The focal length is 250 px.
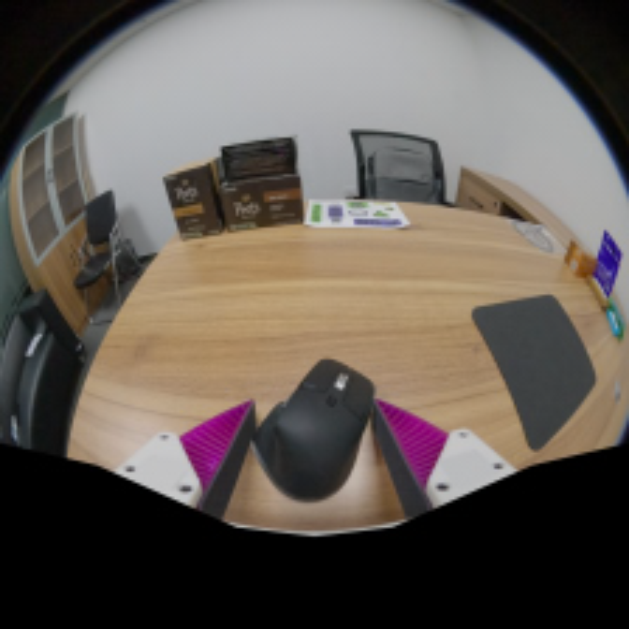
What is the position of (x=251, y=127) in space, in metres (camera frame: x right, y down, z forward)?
(-0.399, -1.167, 1.172)

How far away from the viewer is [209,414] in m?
0.20

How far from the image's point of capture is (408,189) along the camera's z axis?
809 millimetres

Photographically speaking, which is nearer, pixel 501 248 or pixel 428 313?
pixel 428 313

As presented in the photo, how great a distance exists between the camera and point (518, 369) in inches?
7.98

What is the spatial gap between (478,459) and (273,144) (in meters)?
0.46

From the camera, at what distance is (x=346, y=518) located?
13.4 centimetres

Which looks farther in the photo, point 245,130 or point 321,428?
point 245,130

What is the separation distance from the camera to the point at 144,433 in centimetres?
17.8

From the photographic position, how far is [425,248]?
374 mm

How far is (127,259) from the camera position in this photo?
156.1 centimetres

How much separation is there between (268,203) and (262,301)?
21.3cm

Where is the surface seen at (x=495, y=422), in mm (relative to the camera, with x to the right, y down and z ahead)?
(176, 106, 170)

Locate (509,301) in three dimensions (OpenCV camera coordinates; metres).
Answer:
(0.288, -0.017, 0.277)

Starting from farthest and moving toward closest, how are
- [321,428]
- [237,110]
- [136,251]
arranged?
1. [136,251]
2. [237,110]
3. [321,428]

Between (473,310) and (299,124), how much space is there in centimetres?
150.4

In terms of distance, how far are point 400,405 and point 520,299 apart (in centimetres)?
27.9

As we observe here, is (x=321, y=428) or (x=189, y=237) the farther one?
(x=189, y=237)

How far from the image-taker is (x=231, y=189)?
376 millimetres

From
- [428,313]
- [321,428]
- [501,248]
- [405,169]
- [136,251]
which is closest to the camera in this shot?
[321,428]

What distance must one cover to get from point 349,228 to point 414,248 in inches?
4.77

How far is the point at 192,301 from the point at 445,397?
0.32m

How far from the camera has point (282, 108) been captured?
1086mm
